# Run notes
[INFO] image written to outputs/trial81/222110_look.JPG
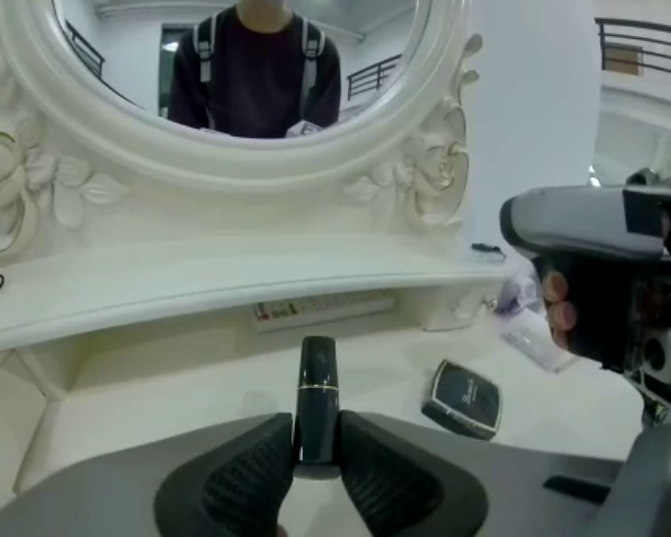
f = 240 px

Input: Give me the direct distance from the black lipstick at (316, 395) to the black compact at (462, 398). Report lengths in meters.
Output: 0.144 m.
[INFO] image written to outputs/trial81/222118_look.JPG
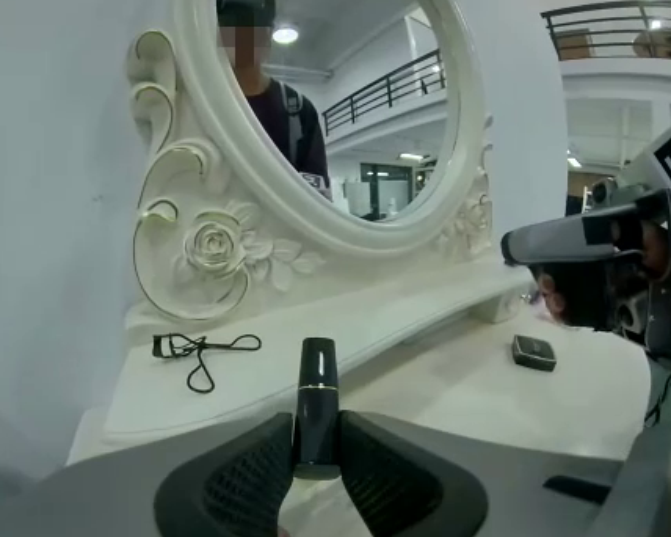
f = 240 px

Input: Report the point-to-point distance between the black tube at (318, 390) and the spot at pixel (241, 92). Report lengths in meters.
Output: 0.274 m.
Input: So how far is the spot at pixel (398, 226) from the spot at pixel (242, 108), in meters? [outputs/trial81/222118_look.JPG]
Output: 0.257 m.
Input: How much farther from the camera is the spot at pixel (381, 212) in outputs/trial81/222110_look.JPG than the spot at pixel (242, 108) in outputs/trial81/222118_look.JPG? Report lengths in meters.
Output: 0.111 m.
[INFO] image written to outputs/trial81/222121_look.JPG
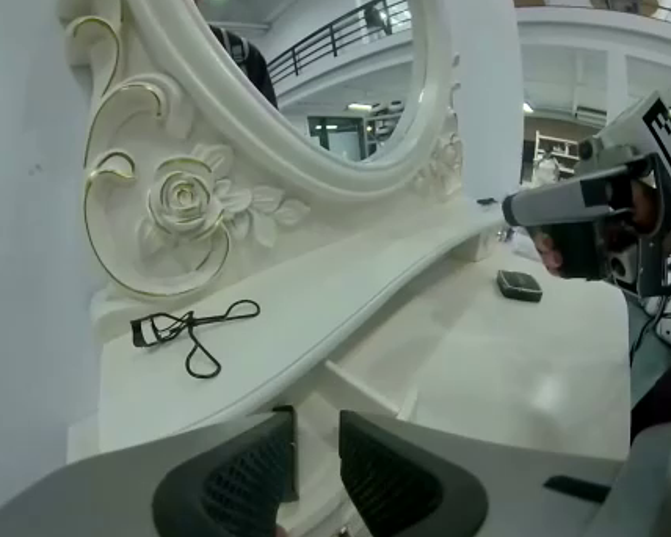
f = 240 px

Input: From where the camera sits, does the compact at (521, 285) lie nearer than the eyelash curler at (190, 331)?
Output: No.
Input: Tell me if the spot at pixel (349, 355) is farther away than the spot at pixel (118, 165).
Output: Yes.
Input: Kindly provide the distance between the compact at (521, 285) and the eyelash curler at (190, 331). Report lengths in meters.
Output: 0.447 m.
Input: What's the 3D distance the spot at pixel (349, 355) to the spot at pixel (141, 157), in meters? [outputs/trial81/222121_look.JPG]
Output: 0.282 m.
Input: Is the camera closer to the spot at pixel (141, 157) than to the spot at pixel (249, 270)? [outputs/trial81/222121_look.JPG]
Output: Yes.
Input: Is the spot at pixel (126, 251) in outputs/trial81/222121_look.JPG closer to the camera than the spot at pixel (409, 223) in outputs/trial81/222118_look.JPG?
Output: Yes.
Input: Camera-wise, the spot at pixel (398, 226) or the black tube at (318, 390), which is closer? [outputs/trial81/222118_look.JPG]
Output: The black tube at (318, 390).
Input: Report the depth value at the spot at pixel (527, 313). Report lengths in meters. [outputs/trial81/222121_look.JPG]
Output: 0.305 m.
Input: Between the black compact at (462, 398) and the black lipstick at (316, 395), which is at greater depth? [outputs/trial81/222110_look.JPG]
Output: The black compact.
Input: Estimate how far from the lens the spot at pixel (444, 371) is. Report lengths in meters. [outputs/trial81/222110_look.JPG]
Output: 0.200 m.
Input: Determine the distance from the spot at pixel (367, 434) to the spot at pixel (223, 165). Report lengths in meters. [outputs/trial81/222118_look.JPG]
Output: 0.250 m.
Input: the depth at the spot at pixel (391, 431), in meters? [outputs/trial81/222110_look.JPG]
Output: 0.074 m.
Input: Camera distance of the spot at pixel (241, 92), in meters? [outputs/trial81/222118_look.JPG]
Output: 0.205 m.
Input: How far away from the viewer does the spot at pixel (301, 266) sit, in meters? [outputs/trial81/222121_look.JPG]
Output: 0.275 m.
